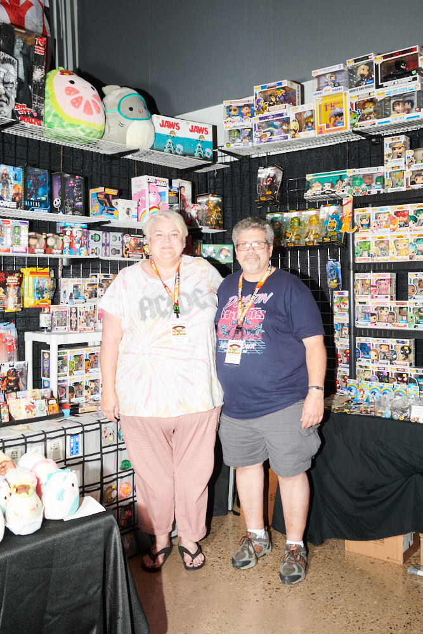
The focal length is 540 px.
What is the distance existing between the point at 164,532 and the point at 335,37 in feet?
10.5

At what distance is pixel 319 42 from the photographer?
364cm

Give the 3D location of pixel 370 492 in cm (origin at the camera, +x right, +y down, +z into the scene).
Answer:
(77, 85, 263)

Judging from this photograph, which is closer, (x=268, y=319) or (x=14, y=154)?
(x=268, y=319)

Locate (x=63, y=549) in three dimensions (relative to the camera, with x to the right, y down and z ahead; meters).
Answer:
(-0.42, 0.65, 1.52)

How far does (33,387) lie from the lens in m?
3.37

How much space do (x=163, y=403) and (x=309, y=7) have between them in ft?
9.57

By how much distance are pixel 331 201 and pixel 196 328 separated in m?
1.57

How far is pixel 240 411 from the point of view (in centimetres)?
254

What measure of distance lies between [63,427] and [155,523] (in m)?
0.64

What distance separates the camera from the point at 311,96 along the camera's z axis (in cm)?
362

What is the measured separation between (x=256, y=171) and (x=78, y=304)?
1690 millimetres

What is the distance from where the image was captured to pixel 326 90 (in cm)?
324

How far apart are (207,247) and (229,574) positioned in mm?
2259

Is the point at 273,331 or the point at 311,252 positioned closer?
the point at 273,331

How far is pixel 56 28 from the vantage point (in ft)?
16.9

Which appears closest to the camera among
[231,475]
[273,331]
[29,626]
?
[29,626]

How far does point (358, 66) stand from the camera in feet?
10.2

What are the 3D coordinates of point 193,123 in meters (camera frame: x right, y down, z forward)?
(-0.13, -1.41, 3.95)

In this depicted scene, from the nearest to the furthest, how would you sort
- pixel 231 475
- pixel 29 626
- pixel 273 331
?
pixel 29 626, pixel 273 331, pixel 231 475

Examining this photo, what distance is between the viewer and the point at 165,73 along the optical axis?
459 cm

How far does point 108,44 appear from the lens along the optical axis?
503 centimetres
